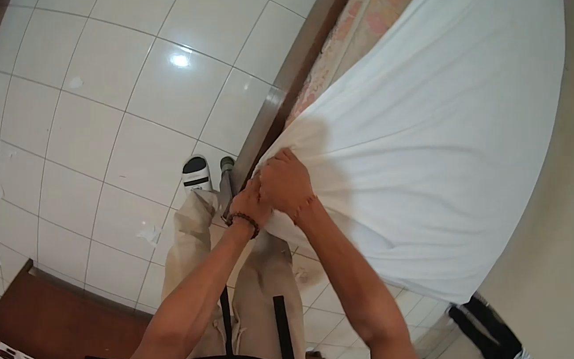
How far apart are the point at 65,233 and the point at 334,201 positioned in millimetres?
1173

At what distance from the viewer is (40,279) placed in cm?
90.1

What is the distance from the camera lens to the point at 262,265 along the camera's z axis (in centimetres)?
70.3

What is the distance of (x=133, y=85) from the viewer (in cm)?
81.8

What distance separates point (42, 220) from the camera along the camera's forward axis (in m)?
0.863

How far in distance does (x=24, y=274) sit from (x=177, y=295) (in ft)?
4.392

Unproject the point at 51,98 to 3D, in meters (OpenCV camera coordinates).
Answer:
(-0.872, -0.351, 0.723)

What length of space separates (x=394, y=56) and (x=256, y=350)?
0.638 m

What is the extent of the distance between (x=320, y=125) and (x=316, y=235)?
19.9 centimetres

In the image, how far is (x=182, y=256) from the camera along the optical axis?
544mm

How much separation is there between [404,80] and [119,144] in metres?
0.934

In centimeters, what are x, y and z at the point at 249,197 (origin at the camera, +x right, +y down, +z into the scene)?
(-7.2, 3.3, 51.6)

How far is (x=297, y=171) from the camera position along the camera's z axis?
1.486 ft

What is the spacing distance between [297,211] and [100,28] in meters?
0.966

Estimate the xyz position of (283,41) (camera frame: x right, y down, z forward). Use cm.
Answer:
(0.4, -46.4, 83.2)

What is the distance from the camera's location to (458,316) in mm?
1916

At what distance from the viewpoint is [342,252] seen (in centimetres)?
37.3

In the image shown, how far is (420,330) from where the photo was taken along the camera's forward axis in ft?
6.077
